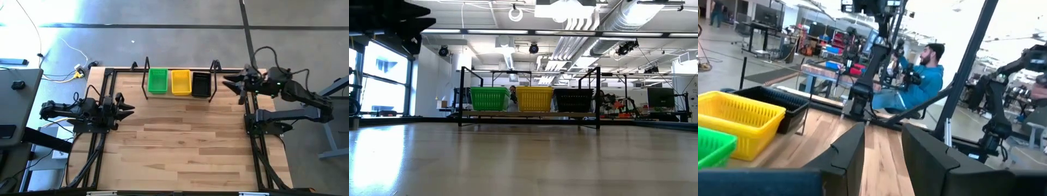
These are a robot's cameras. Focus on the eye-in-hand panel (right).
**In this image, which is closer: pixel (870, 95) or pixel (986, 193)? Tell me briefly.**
Pixel (986, 193), it seems.

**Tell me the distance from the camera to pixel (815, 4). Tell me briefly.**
Estimated at 397.7 centimetres.

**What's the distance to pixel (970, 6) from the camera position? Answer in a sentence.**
The camera is 371.8 centimetres from pixel (970, 6).

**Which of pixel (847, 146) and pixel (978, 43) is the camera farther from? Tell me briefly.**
Farther: pixel (978, 43)

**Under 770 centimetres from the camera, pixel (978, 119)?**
yes

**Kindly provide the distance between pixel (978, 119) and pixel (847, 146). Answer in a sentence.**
I get 427.9 centimetres.

